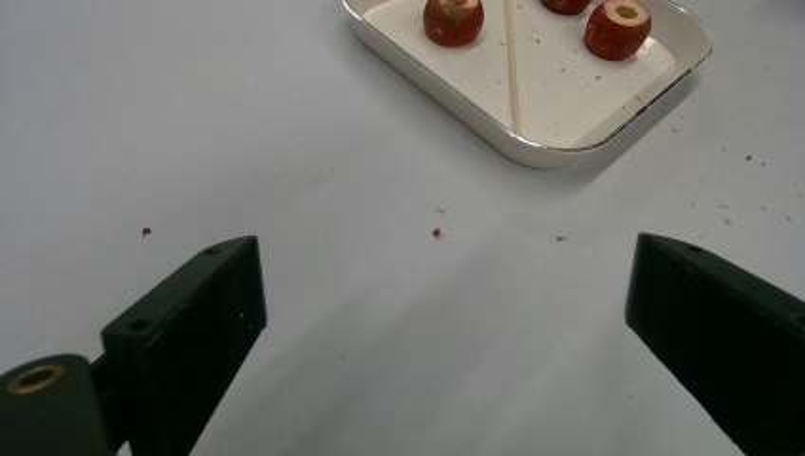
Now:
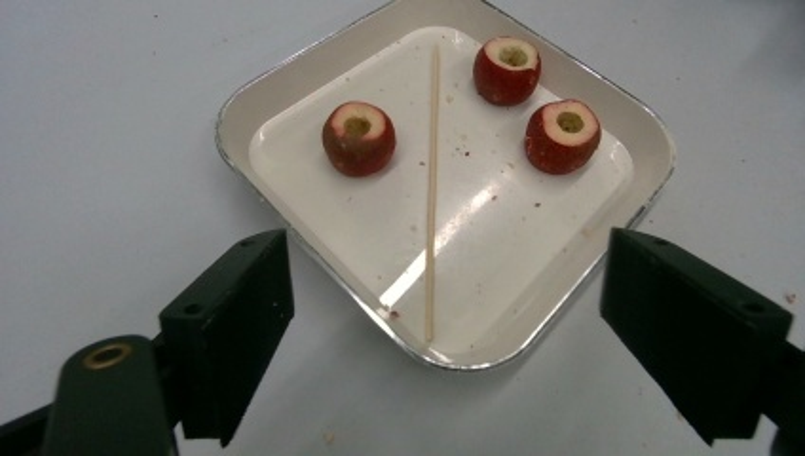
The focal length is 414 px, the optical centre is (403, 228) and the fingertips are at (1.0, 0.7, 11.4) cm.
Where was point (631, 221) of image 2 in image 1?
[672, 84]
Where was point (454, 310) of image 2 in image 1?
[535, 135]
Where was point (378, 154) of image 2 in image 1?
[472, 24]
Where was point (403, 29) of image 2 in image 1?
out of view
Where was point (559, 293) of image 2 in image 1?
[620, 126]
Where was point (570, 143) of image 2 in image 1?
[628, 24]
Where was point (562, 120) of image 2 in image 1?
[620, 10]
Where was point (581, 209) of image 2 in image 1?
[635, 84]
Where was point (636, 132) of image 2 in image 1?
[677, 36]
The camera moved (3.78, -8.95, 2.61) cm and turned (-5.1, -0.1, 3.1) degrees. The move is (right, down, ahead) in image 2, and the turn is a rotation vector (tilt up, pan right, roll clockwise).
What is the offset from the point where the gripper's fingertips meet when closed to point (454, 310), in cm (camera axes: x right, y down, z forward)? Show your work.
Match in image 1: (535, 135)
Lens distortion: small
Without the rotation = (535, 135) rotated by (5.1, 0.1, -3.1) degrees = (533, 88)
Parallax in y = 88 − 310 = -222 px
Pixels from centre = 88 − 228 = -140 px
Depth = (focal length × move down − pixels from centre × move ahead) ÷ parallax = (414 × (-8.95) − (-140) × 2.61) ÷ (-222) = (-3705.3 − (-365.4)) ÷ (-222) = -3339.9 ÷ (-222) = 15.0 cm
Right of the camera = (x − centre x) × depth ÷ focal length = (454 − 403) × 15.0 ÷ 414 = 1.8 cm
Down from the camera = (y − centre y) × depth ÷ focal length = (310 − 228) × 15.0 ÷ 414 = 3.0 cm
From the fingertips = (right, down, depth) − fingertips = (1.8, 3.0, 15.0) − (1.0, 0.7, 11.4) = (0.8, 2.3, 3.6) cm
Between the fingers? no
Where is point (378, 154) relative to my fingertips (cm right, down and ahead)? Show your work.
Match in image 1: (472, 24)
Lens distortion: small
Without the rotation = (472, 24) rotated by (5.1, 0.1, -3.1) degrees = (464, -28)
Parallax in y = -28 − 154 = -182 px
Pixels from centre = -28 − 228 = -256 px
Depth = (focal length × move down − pixels from centre × move ahead) ÷ parallax = (414 × (-8.95) − (-256) × 2.61) ÷ (-182) = (-3705.3 − (-668.16)) ÷ (-182) = -3037.14 ÷ (-182) = 16.7 cm
Right of the camera = (x − centre x) × depth ÷ focal length = (378 − 403) × 16.7 ÷ 414 = -1.0 cm
Down from the camera = (y − centre y) × depth ÷ focal length = (154 − 228) × 16.7 ÷ 414 = -3.0 cm
From the fingertips = (right, down, depth) − fingertips = (-1.0, -3.0, 16.7) − (1.0, 0.7, 11.4) = (-2.0, -3.7, 5.3) cm
Between the fingers? no
